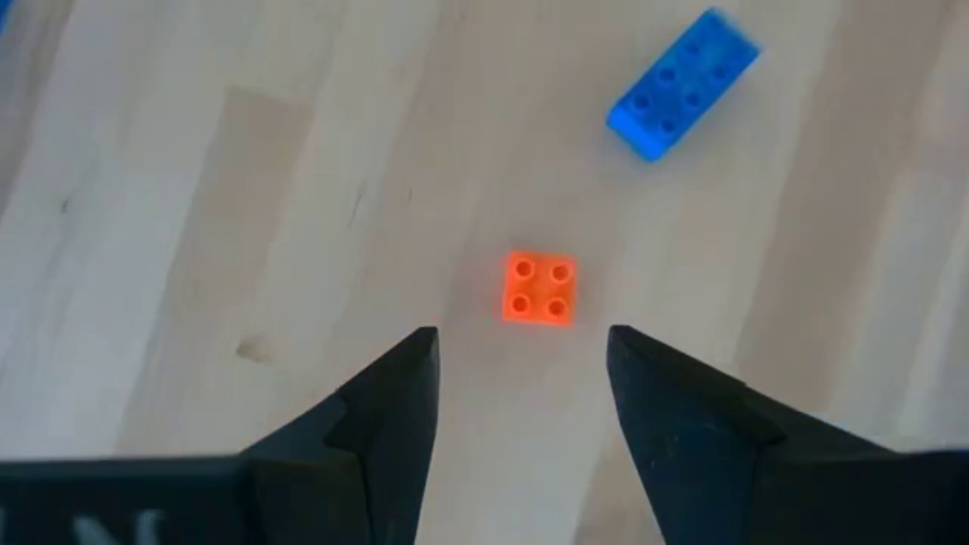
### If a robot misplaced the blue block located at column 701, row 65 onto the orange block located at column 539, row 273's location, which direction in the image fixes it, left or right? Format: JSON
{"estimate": "right"}

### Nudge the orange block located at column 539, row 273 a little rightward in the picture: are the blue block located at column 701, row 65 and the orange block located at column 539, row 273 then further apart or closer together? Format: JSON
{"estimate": "closer together"}

